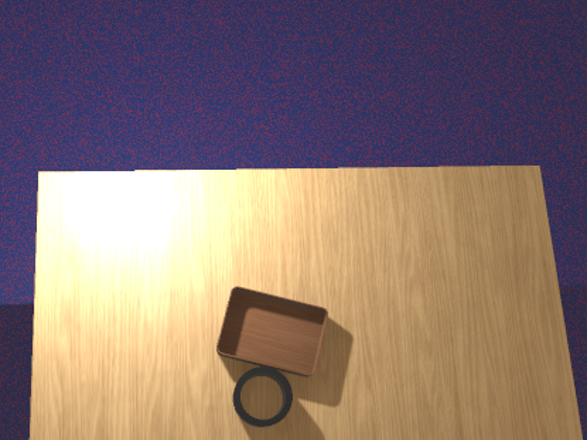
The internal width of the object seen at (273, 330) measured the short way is 12 cm.
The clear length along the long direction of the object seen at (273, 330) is 17 cm.
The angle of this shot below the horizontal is 70°.
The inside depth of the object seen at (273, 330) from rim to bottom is 3 cm.
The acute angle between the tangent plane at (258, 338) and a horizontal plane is 0°.
